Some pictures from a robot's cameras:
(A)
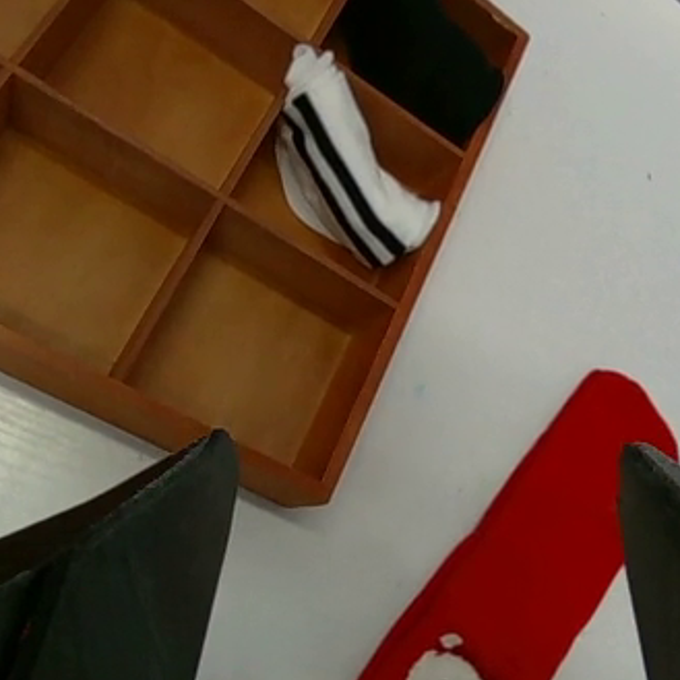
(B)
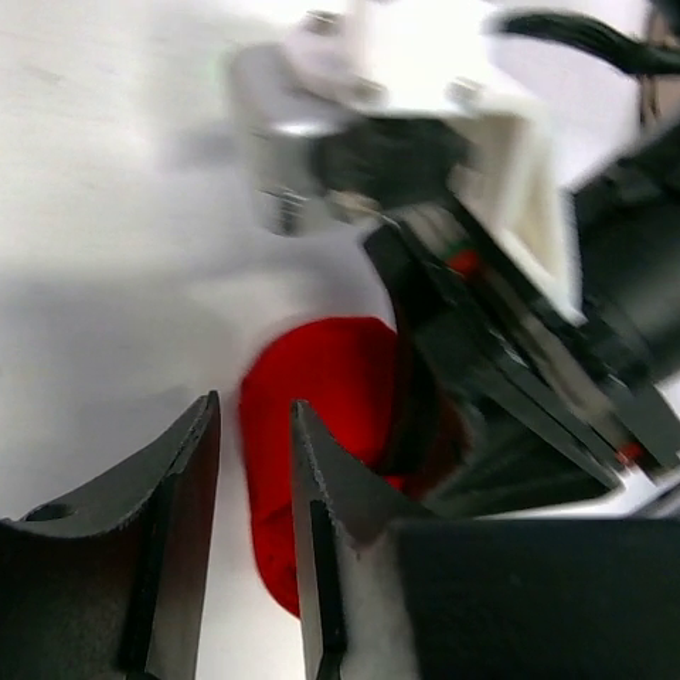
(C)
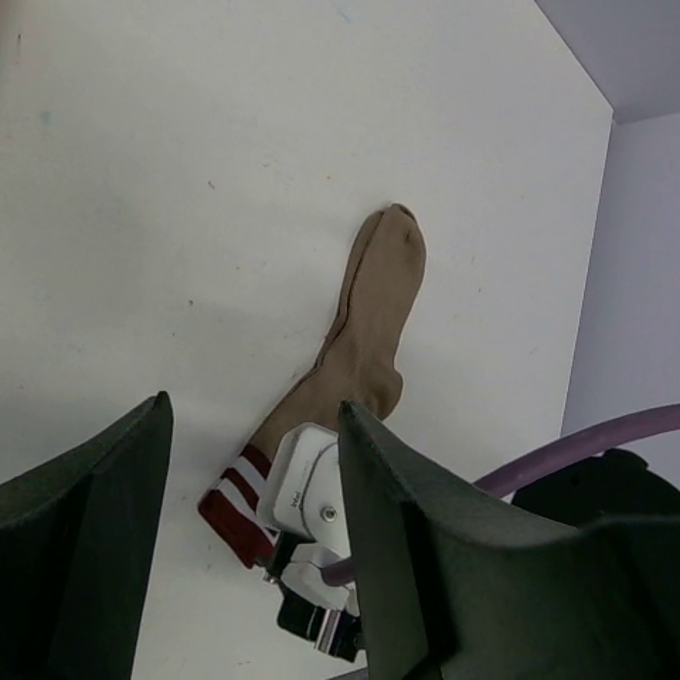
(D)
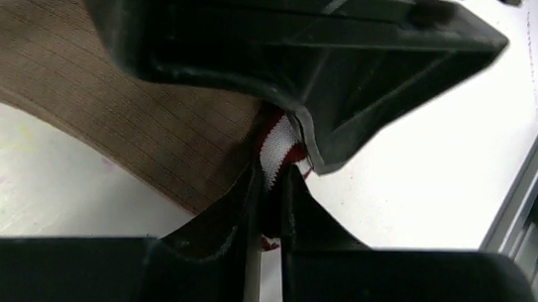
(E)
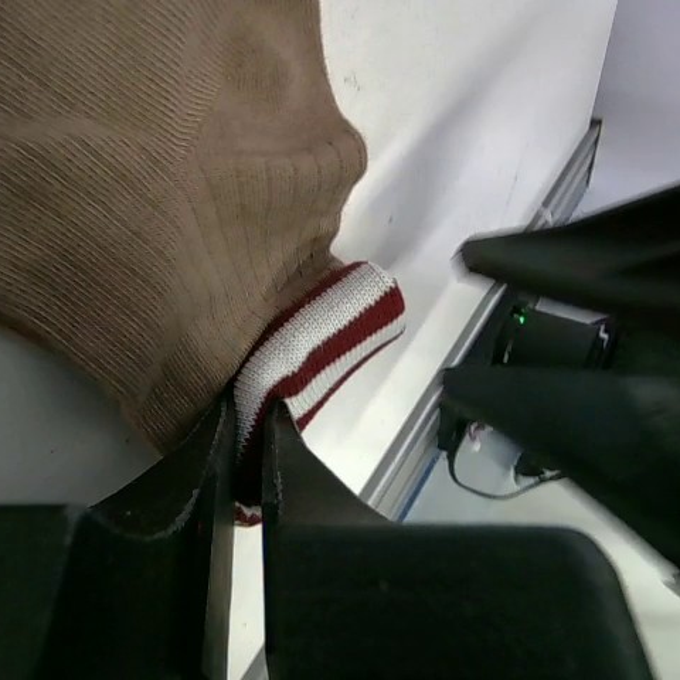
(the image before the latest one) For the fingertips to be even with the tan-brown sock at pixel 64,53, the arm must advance 1.8 centimetres.
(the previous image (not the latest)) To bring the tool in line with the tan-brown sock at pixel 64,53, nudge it left.
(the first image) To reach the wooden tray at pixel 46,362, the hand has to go left.
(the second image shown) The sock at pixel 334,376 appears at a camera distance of 20.2 centimetres.
